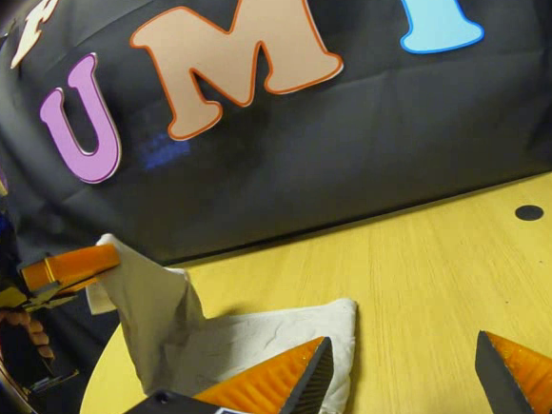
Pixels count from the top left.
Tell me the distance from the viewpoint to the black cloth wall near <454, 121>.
About 0.482 m from the camera.
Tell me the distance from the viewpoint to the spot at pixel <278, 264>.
About 0.667 m from the camera.
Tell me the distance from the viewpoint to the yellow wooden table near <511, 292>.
About 0.299 m from the camera.
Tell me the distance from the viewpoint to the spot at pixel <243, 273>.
About 0.698 m from the camera.
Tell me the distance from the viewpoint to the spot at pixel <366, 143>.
About 0.556 m from the camera.
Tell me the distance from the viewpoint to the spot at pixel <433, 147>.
About 0.520 m from the camera.
